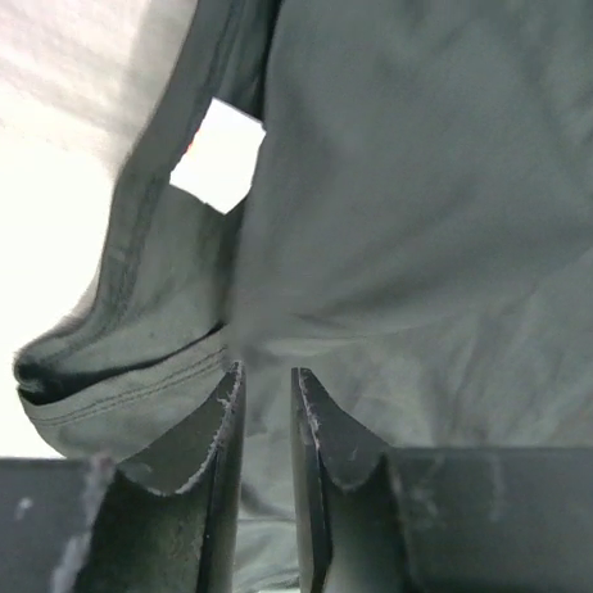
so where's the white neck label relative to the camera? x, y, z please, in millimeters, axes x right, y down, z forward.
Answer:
(-19, -48, 156)
